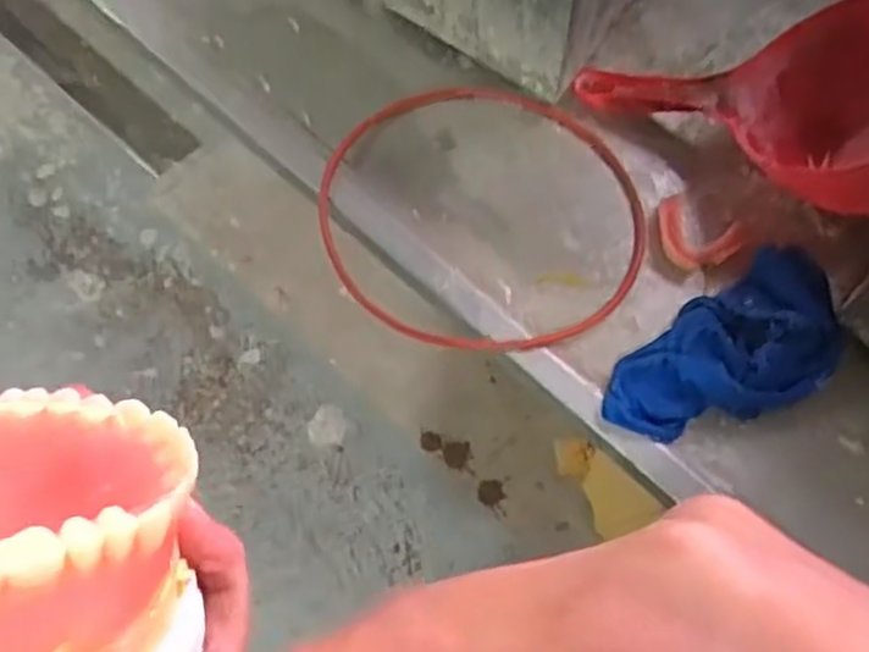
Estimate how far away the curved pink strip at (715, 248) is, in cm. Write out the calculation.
Edge pixels: (659, 234), (745, 234)
Real size ≈ 5.9 cm
Size in the image = 745 - 659 = 86 px
Focal length ≈ 910 px
Distance from the camera = focal length · real size / size in the image = 910 · 5.9 / 86 = 62.4 cm
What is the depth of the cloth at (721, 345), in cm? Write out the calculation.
Edge pixels: (611, 424), (822, 271)
Real size ≈ 17.0 cm
Size in the image = √((822 - 611)² + (424 - 271)²) = 261 px
Distance from the camera = focal length · real size / size in the image = 910 · 17.0 / 261 = 59.3 cm
